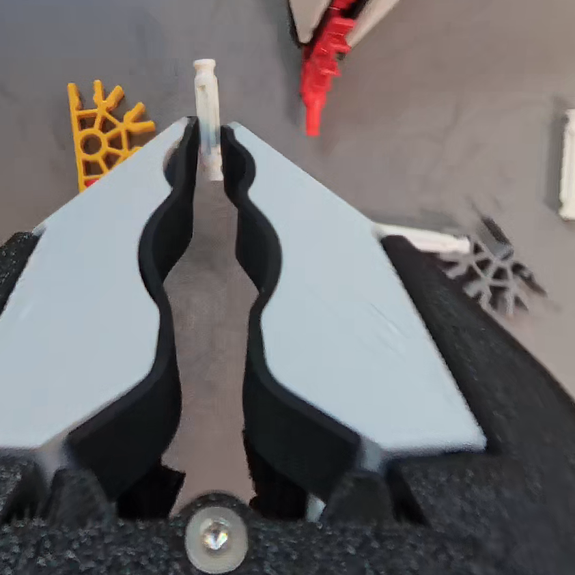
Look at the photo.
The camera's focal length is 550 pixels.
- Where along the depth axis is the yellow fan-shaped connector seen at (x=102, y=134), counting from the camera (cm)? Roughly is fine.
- about 15 centimetres
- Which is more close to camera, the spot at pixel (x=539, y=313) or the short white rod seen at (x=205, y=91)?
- the short white rod seen at (x=205, y=91)
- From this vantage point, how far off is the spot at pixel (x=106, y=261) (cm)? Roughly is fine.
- about 9 centimetres
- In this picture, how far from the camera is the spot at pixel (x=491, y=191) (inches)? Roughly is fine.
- about 7 inches
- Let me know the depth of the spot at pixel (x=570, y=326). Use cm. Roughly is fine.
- about 19 centimetres
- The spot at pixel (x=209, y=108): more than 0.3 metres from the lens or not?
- no
